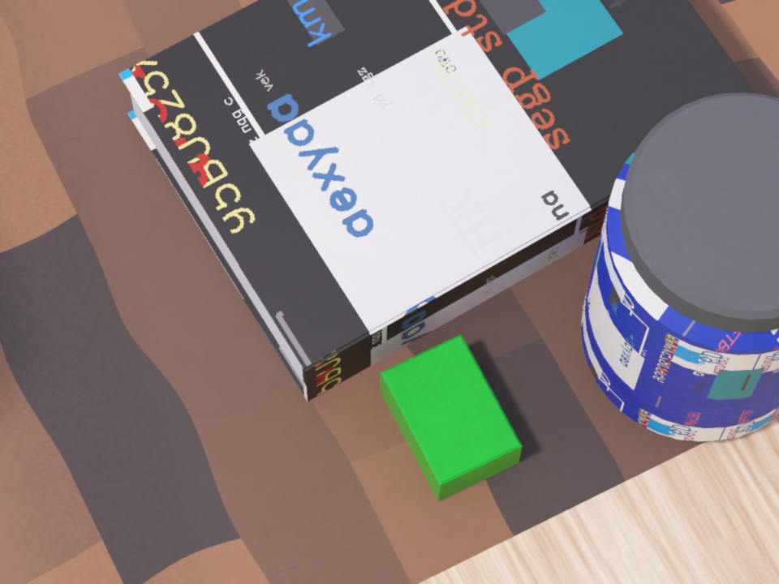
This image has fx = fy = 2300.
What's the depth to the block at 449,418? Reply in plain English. The depth of the block at 449,418 is 754 millimeters.
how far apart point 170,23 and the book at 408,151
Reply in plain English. The estimated distance from the book at 408,151 to point 170,23 is 111 millimeters.
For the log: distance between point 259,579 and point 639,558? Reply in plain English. The actual distance between point 259,579 and point 639,558 is close to 125 millimeters.
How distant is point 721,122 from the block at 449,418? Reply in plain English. The estimated distance from point 721,122 to the block at 449,418 is 139 millimeters.
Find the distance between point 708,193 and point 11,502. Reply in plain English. Taking depth into account, point 708,193 and point 11,502 are 255 millimeters apart.
